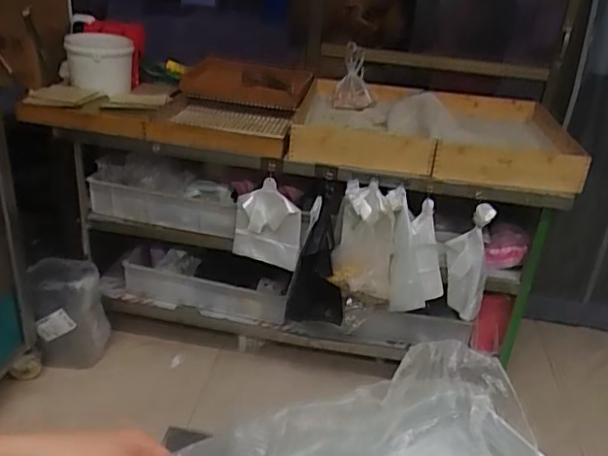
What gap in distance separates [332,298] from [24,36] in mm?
1678

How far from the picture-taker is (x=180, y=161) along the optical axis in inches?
74.09

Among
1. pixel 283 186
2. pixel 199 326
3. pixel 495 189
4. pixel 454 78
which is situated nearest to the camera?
pixel 495 189

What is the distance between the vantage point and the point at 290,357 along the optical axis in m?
2.201

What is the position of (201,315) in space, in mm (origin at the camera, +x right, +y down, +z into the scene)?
(-379, 325, 2164)

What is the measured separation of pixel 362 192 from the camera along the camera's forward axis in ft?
5.481

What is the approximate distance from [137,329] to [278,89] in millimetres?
1060

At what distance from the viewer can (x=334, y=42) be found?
8.011 ft

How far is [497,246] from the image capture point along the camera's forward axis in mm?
1829

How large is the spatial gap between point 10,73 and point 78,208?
26.97 inches

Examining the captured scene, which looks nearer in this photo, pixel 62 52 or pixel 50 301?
pixel 50 301

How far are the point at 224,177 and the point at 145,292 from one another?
1.937 feet

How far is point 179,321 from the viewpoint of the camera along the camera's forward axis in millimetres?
2227

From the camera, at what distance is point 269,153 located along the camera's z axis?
1738mm

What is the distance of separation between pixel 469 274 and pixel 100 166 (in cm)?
128.7

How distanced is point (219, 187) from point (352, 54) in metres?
0.683

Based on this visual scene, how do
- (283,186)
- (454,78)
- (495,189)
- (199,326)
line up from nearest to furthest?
(495,189), (283,186), (199,326), (454,78)

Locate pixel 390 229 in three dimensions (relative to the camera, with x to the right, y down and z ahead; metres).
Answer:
(0.252, 0.004, 1.696)

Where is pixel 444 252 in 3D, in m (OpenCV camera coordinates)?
(0.427, 0.075, 1.782)

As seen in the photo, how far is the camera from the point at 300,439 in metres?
0.546

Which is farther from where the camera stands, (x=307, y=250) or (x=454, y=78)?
(x=454, y=78)

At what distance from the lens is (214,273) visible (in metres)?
2.089

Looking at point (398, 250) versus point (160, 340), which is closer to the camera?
point (398, 250)
